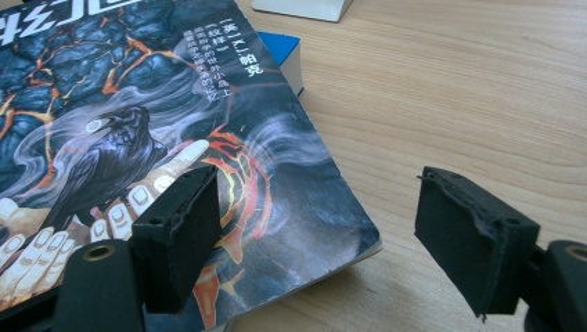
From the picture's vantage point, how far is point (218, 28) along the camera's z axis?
0.547 ft

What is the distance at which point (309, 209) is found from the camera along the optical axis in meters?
0.09

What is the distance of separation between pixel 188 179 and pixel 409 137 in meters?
0.13

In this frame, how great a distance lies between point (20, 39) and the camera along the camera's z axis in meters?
0.19

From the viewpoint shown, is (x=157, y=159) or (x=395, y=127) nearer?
(x=157, y=159)

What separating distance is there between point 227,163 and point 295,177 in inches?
0.91

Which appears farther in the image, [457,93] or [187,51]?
[457,93]

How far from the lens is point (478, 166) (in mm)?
154

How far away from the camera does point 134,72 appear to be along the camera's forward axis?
5.99 inches

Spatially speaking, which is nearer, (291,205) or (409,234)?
(291,205)

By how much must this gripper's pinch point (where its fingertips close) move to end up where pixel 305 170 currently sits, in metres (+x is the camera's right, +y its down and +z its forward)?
(-0.005, -0.005, -0.016)

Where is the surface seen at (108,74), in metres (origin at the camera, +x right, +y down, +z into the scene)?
(-0.095, -0.047, 0.154)

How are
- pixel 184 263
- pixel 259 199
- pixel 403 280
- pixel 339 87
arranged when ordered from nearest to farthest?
pixel 184 263
pixel 259 199
pixel 403 280
pixel 339 87

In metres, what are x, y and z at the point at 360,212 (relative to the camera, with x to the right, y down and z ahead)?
(0.020, 0.014, 0.088)

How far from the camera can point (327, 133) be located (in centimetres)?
18.0

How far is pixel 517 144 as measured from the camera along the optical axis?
0.516ft

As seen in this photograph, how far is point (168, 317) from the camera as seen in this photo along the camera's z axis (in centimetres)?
7.9

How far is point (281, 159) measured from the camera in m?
0.10

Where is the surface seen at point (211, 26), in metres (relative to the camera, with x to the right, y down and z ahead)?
(-0.046, -0.078, 0.168)

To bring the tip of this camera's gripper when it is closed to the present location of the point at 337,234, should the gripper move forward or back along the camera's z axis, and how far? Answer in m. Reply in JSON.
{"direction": "back", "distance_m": 0.019}

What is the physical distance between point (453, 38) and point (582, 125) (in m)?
0.09

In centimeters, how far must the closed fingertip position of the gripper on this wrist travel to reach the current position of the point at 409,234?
6.1

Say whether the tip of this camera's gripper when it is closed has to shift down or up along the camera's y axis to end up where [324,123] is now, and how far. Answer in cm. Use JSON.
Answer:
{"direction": "up", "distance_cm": 3.2}

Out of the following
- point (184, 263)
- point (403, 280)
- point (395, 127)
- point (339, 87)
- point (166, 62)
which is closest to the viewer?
point (184, 263)

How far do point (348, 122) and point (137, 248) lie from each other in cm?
14.1

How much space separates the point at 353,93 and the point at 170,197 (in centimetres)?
14.7
